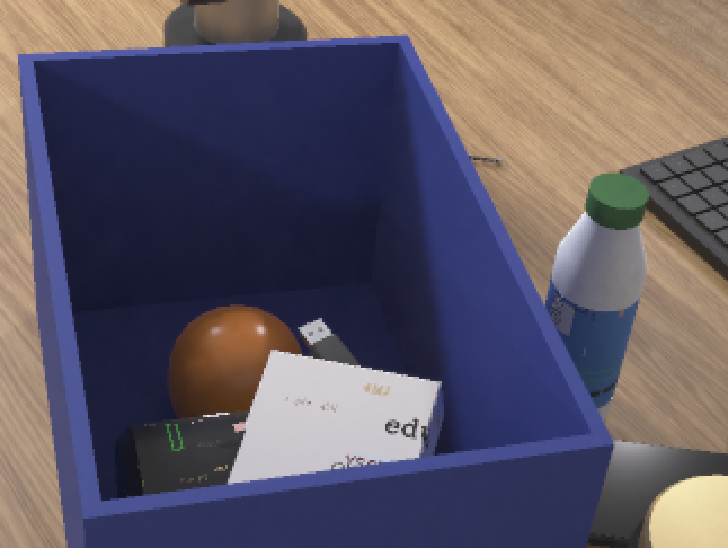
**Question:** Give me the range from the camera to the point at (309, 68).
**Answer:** 0.77 meters

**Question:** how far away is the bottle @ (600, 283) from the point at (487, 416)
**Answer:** 0.10 meters

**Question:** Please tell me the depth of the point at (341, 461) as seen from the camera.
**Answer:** 0.62 meters

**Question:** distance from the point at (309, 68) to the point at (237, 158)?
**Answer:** 0.07 meters

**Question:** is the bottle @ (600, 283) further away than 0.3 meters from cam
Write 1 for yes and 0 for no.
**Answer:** 1

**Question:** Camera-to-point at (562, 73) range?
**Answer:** 1.09 meters

